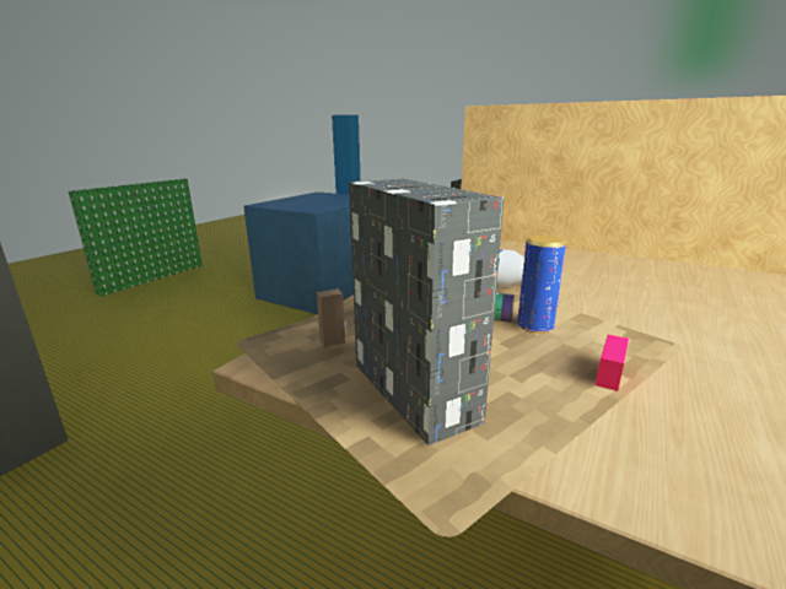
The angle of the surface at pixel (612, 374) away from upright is 0 degrees.
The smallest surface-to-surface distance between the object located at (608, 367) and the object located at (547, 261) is 8.8 centimeters.
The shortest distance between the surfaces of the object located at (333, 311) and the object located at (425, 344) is 6.6 centimeters.
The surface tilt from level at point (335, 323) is 90 degrees.
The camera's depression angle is 21 degrees.
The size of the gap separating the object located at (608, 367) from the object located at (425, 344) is 15.5 centimeters.
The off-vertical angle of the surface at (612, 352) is 89 degrees.
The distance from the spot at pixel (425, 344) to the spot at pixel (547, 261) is 28.8 centimeters.
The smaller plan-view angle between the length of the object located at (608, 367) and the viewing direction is 31 degrees.
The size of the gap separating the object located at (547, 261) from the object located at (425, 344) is 18.7 centimeters.
